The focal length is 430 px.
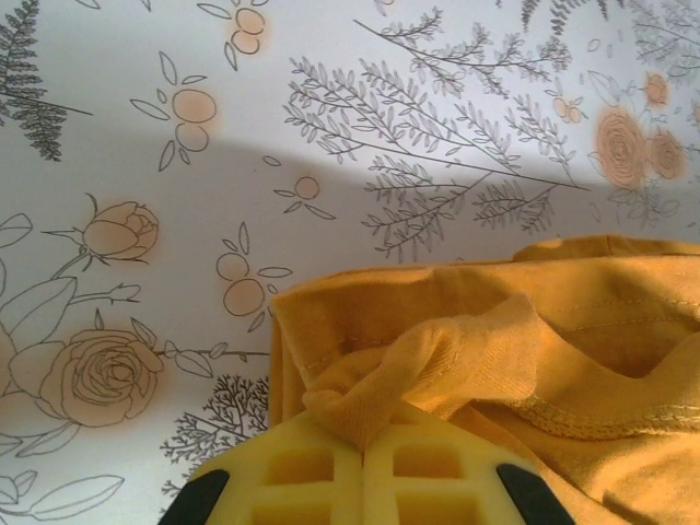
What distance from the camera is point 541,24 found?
207mm

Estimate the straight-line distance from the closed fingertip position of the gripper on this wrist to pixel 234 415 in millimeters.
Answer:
52

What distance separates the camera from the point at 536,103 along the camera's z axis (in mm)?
199

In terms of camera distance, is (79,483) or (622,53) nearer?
(79,483)

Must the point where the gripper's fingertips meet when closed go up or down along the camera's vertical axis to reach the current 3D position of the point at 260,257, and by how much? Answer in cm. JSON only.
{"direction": "up", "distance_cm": 3.6}

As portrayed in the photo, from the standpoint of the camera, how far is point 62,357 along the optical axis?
0.364ft

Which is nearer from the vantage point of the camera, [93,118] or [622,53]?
[93,118]

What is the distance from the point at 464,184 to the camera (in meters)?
0.17

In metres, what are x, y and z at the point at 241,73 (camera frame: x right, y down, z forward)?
(-0.037, -0.062, 0.139)

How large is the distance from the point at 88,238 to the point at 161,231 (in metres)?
0.02

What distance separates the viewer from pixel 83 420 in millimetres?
111

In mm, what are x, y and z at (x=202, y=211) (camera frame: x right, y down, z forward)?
(-46, -16, 130)

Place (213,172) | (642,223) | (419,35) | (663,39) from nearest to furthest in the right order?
(213,172), (419,35), (642,223), (663,39)

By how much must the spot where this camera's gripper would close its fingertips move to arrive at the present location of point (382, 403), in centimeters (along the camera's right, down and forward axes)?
(0.3, -1.0, -1.9)

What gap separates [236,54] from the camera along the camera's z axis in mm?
139

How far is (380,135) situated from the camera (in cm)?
16.0

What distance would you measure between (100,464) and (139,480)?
1.1 centimetres

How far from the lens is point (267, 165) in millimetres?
140

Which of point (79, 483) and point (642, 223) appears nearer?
point (79, 483)

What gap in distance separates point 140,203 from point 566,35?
8.51 inches

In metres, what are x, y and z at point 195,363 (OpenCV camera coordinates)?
(-0.047, 0.030, 0.125)

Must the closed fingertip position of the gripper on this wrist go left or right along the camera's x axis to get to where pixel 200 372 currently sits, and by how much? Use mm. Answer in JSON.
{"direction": "left", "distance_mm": 47}

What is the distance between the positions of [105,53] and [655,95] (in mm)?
278

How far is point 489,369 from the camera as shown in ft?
0.29

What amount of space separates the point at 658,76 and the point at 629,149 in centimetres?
6.0

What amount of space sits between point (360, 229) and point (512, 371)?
77 millimetres

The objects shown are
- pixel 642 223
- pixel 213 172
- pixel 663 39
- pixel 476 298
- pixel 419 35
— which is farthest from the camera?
pixel 663 39
